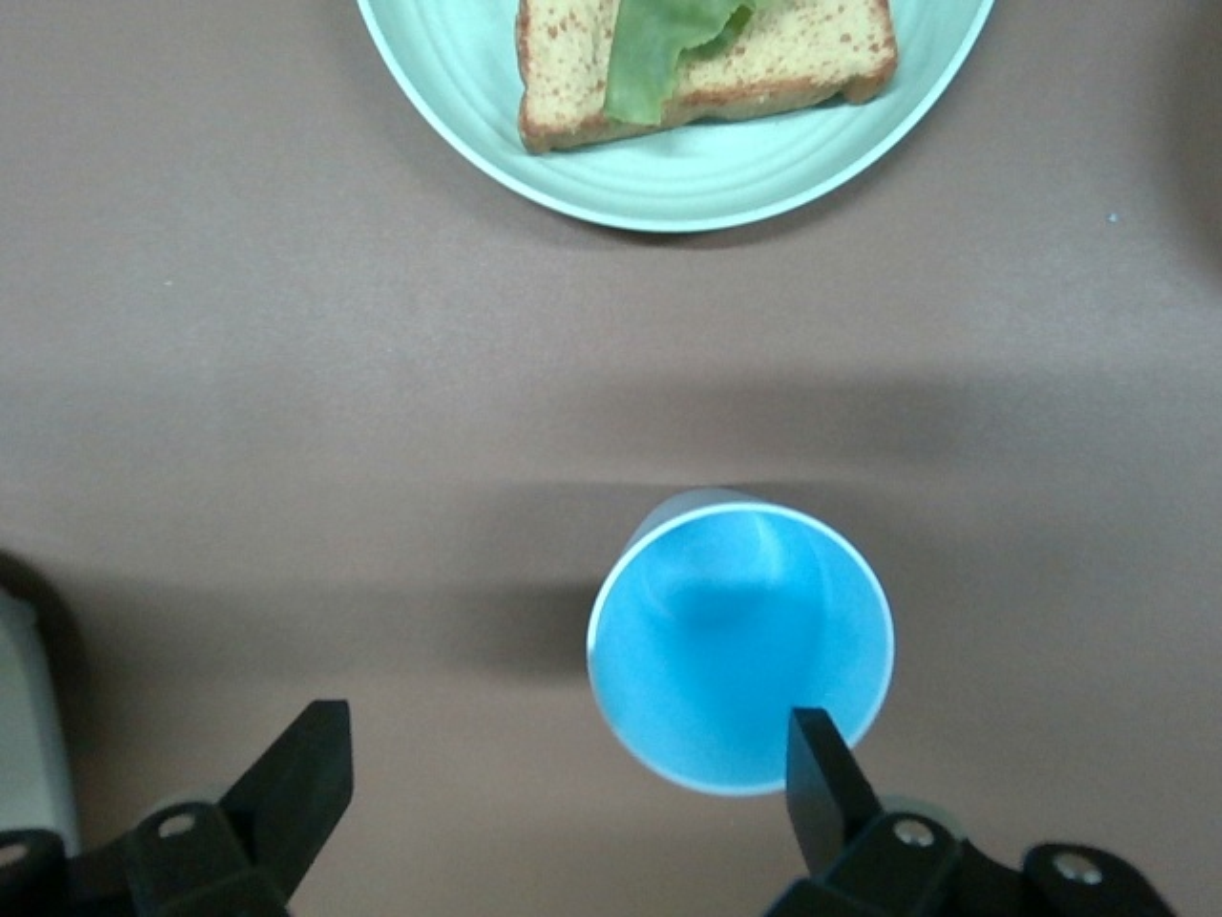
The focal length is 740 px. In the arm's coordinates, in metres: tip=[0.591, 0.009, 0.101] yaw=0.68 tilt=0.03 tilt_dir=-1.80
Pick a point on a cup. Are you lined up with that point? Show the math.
Cup: at (739, 612)
Spot straight below the gripper: (595, 606)
Error right in the picture ≈ 0.053 m
Error up in the picture ≈ -0.002 m
Picture right, in the arm's axes = (cos(yaw), sin(yaw)) = (cos(0.68), sin(0.68)) = (0.778, 0.629)
Picture up, in the arm's axes = (-sin(yaw), cos(yaw)) = (-0.629, 0.778)
Move = error right × picture right + error up × picture up = 0.053 × (0.778, 0.629) + (-0.002) × (-0.629, 0.778) = (0.042, 0.032) m
New position = tip + move = (0.591, 0.009) + (0.042, 0.032) = (0.633, 0.041) m
Length of the move = √(0.042² + 0.032²) = 0.053 m
Lined up (within 0.02 m)? 0.053 ≥ 0.02, so no
